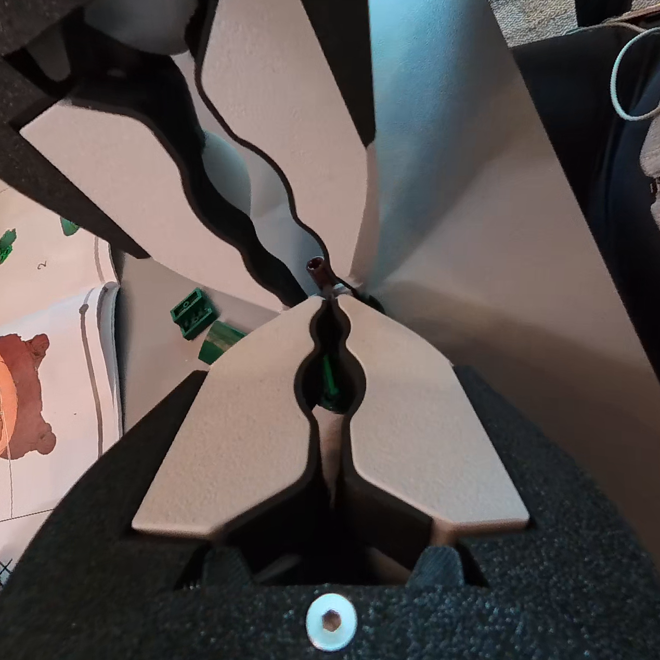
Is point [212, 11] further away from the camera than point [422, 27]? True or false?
False.
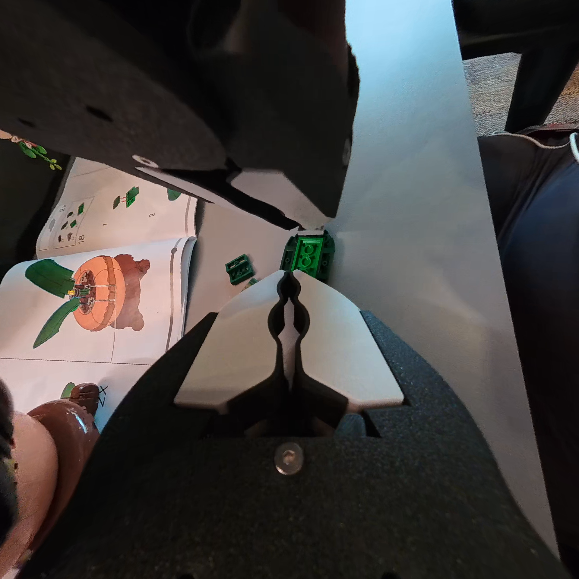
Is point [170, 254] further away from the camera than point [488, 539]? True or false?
True.
